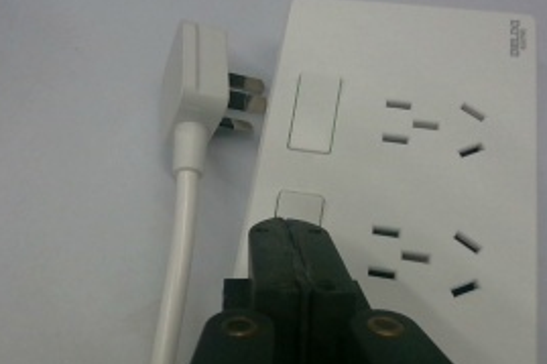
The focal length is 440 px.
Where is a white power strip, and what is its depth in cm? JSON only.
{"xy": [397, 159], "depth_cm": 13.6}
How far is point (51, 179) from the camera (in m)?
0.174
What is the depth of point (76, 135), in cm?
17.9
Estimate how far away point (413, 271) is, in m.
0.125
